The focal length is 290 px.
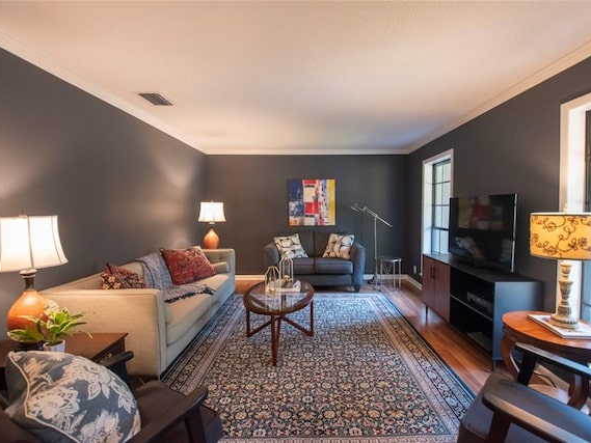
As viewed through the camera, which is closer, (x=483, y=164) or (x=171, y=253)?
(x=483, y=164)

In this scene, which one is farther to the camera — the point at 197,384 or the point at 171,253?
the point at 171,253

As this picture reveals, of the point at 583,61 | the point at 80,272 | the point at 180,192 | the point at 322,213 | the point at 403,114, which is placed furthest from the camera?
the point at 322,213

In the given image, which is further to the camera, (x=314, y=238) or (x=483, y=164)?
(x=314, y=238)

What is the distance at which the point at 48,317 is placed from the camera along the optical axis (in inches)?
70.0

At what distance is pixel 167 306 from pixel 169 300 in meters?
0.45

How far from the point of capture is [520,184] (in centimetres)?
238

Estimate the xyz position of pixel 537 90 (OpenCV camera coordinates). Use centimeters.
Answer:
(195, -105, 220)

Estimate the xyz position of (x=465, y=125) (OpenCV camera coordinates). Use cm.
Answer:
(200, -113, 324)

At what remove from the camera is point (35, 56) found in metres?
2.06

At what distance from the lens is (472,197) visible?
2823mm

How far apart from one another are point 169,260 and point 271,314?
1.64 metres

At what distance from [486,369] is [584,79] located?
2.22 metres

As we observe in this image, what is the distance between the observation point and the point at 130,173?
3.13 meters

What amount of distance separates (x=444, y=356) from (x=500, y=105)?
239 centimetres

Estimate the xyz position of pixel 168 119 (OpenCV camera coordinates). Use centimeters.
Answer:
(-153, -124, 355)

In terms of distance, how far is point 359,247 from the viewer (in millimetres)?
4384

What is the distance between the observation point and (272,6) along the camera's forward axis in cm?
153

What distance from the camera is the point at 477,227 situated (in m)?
2.74

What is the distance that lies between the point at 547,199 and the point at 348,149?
3344 mm

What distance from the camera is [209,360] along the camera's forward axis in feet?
8.14

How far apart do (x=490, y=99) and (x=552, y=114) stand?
0.74 metres

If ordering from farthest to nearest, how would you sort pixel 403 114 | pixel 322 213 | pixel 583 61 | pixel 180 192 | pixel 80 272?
pixel 322 213
pixel 180 192
pixel 403 114
pixel 80 272
pixel 583 61
